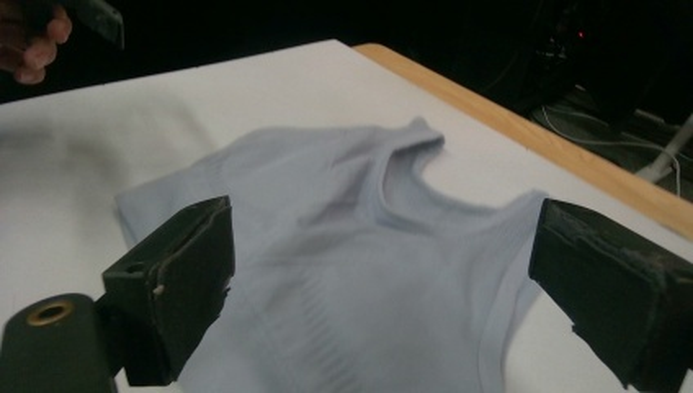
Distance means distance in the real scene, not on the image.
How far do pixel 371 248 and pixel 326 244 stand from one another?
3.6cm

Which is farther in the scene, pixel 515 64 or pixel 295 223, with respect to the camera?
pixel 515 64

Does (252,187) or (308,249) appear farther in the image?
(252,187)

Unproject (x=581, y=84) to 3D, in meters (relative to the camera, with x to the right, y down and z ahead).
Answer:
(1.353, -0.642, 2.029)

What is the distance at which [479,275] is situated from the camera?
0.263 m

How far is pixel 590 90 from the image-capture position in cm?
191.9

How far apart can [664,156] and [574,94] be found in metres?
0.713

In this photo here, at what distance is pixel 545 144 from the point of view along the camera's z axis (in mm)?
460

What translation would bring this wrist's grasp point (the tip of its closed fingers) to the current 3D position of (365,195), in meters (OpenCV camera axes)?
(0.008, -0.007, 0.192)

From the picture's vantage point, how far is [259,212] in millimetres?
270

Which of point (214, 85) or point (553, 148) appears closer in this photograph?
point (553, 148)

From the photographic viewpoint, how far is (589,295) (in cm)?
7.5

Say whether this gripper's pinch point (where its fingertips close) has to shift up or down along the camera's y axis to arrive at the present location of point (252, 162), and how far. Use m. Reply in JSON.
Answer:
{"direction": "up", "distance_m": 0.036}

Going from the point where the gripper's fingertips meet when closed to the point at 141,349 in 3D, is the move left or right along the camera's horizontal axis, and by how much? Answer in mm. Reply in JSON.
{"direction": "left", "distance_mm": 46}

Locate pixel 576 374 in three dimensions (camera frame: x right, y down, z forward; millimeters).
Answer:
(146, 113, 224)

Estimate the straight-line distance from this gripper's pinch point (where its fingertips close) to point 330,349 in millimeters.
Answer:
132

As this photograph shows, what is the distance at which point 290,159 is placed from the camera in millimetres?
323

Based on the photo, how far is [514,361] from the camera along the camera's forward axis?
0.747ft

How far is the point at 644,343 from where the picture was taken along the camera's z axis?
6.2 cm

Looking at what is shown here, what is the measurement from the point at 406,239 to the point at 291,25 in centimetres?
80.5

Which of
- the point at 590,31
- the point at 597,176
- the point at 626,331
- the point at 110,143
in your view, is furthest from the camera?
the point at 590,31

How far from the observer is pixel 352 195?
29.7 centimetres

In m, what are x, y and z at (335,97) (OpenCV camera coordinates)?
(-0.014, -0.135, 0.488)

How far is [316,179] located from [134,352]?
238mm

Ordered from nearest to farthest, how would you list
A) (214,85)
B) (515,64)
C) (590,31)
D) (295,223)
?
(295,223), (214,85), (515,64), (590,31)

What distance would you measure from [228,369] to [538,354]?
196 mm

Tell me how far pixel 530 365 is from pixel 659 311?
0.200m
